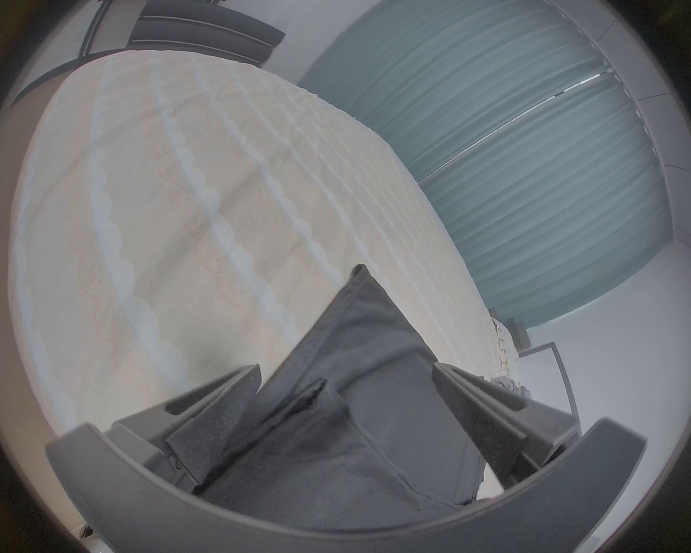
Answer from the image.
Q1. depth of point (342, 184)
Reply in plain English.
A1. Somewhere near 29.7 centimeters.

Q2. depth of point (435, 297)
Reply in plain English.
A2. Somewhere near 39.4 centimeters.

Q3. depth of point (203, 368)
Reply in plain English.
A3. Somewhere near 8.6 centimeters.

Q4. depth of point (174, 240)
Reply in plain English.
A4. Somewhere near 9.6 centimeters.

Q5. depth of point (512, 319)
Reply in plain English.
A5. Somewhere near 142.5 centimeters.

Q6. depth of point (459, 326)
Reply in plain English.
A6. Somewhere near 45.2 centimeters.

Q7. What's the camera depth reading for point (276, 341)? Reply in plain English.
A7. Approximately 12.6 centimeters.

